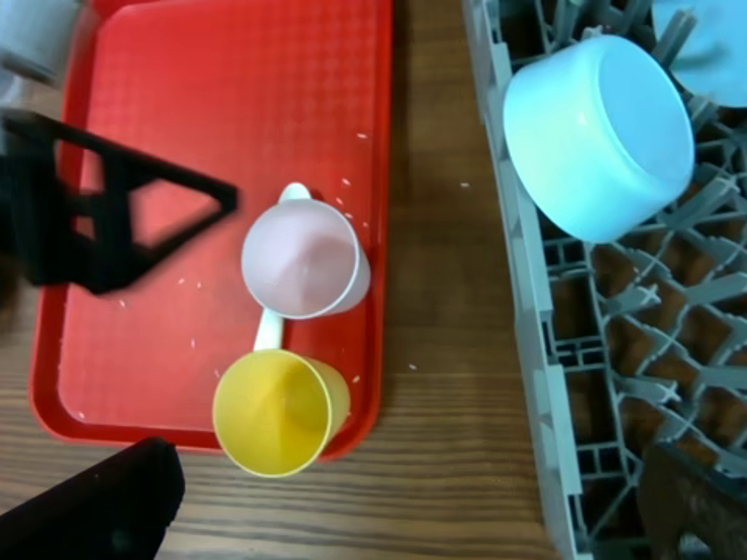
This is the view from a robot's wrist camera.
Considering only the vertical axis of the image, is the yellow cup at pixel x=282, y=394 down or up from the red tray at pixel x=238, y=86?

Down.

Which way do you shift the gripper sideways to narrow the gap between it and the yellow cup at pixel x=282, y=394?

Left.

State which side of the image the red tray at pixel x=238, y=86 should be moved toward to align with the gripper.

Right.

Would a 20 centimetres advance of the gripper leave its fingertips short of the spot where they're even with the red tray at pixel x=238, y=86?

Yep.

